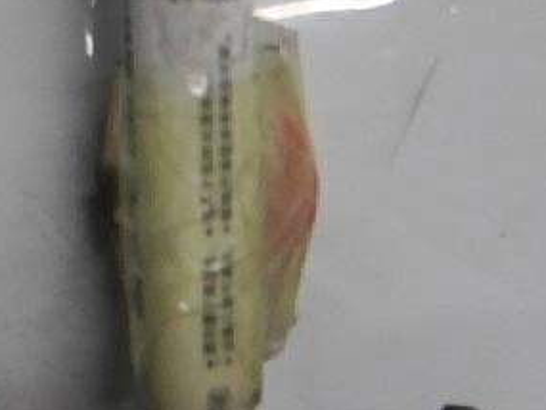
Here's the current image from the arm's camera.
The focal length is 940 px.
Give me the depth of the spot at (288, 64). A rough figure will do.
12 cm
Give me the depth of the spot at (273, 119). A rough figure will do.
11 cm
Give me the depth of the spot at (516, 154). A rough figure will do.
15 cm
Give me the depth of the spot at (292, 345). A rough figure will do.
15 cm
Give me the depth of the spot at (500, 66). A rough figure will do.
14 cm
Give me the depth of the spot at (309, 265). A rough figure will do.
14 cm
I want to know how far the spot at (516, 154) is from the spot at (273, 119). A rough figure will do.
5 cm
